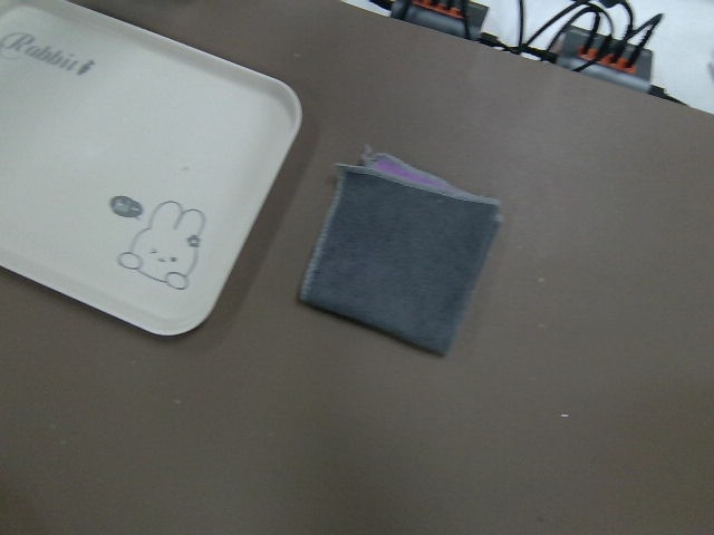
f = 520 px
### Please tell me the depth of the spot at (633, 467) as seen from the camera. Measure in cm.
About 37.0cm.

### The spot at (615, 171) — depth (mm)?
Approximately 413mm.

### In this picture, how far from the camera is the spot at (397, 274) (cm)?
39.1cm.

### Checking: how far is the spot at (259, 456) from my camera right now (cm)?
Somewhere near 37.7cm.

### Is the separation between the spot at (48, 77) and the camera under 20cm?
No

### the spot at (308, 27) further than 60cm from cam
No

